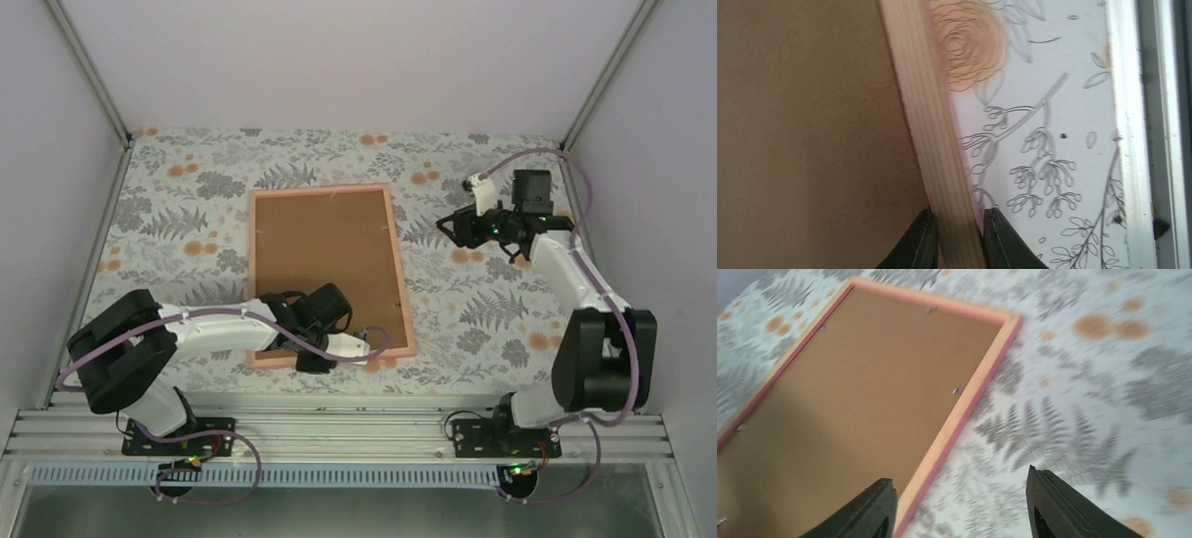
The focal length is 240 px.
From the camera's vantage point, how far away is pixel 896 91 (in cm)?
10.8

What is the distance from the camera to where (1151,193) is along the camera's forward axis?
0.352ft

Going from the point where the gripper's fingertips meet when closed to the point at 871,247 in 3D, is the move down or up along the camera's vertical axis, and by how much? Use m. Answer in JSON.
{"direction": "down", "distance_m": 0.020}

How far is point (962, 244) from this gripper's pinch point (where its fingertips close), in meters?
0.010

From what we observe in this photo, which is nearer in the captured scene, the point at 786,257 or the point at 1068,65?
the point at 1068,65

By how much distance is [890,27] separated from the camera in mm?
100

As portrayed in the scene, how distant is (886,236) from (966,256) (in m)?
0.042

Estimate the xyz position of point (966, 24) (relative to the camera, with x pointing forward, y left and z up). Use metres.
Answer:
(0.101, -0.005, 0.045)

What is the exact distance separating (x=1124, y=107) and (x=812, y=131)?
0.138 metres

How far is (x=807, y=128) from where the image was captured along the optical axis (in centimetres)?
11.5

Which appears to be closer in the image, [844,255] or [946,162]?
[946,162]

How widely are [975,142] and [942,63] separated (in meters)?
0.036

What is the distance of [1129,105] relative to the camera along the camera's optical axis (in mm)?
100

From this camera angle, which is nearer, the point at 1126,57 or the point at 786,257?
the point at 1126,57

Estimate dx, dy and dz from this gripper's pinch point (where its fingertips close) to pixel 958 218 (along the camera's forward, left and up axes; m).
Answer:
(0.001, 0.001, 0.001)

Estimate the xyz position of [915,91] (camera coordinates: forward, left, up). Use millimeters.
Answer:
(100, 17, 17)

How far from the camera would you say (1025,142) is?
10.2 centimetres

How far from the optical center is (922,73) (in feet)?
0.325

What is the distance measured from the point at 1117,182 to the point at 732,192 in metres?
0.182

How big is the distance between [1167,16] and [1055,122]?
2.33 inches

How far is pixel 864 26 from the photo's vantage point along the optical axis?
4.21 inches

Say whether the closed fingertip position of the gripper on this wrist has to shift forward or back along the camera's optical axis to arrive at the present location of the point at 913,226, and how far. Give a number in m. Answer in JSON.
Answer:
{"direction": "back", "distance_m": 0.020}

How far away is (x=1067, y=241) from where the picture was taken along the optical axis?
10.4cm

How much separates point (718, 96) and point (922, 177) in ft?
0.356

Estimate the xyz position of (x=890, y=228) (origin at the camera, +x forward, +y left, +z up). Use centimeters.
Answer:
(11.4, 3.1, -4.5)
